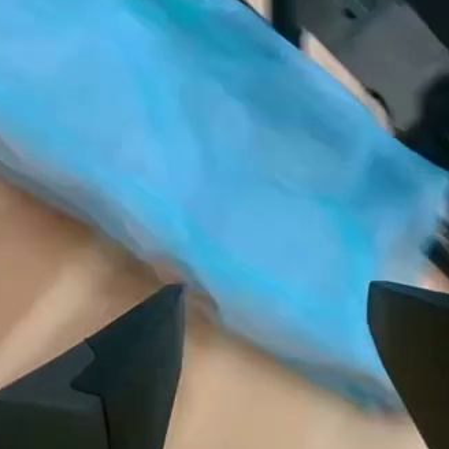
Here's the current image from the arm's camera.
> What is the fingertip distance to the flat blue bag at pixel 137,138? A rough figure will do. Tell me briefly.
Right now, the flat blue bag at pixel 137,138 is 18 cm from the gripper tips.
